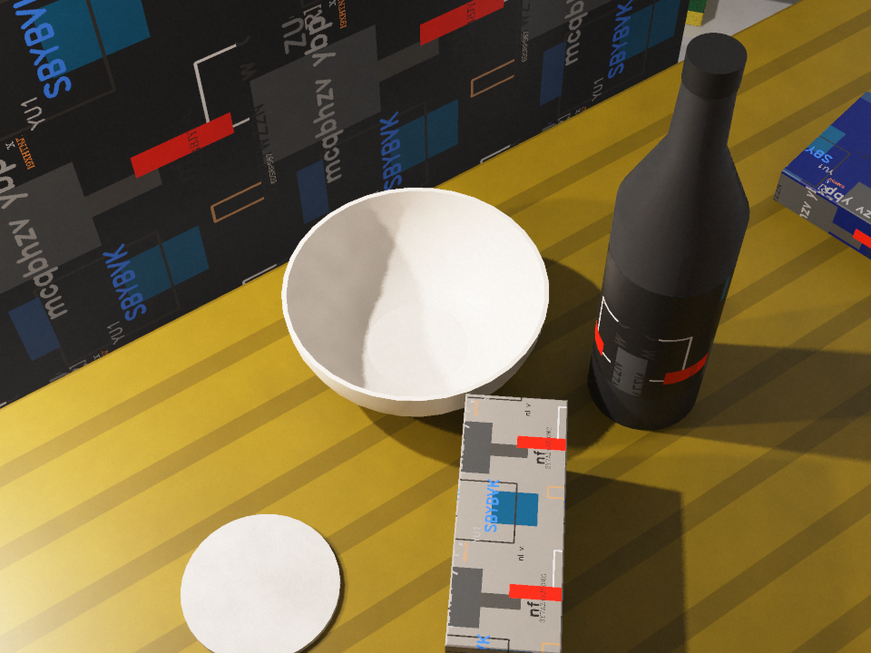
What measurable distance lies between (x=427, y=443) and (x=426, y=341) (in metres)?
0.080

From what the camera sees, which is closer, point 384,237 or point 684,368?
point 684,368

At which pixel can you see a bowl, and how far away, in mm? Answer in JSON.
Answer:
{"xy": [415, 300], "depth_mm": 909}

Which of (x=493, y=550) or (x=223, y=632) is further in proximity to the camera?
(x=223, y=632)

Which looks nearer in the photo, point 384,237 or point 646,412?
point 646,412

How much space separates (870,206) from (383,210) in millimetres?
354

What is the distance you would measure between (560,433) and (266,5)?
532 mm

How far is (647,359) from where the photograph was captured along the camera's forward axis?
2.568 ft

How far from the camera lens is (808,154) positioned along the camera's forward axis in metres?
0.949

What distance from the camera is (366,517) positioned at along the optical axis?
0.814 metres

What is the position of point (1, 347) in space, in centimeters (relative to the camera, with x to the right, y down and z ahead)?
(-41.2, 2.0, 119.9)

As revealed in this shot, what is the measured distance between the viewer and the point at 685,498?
2.689 feet

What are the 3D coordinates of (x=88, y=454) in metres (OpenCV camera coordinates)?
(-0.232, 0.086, 0.844)

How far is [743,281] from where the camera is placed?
3.025ft

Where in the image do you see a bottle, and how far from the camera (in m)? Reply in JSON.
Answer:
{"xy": [672, 251], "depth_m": 0.698}

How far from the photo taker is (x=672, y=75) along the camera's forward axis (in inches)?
41.25

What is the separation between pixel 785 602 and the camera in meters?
0.777

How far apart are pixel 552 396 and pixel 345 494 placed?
158mm

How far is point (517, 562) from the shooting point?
0.702m
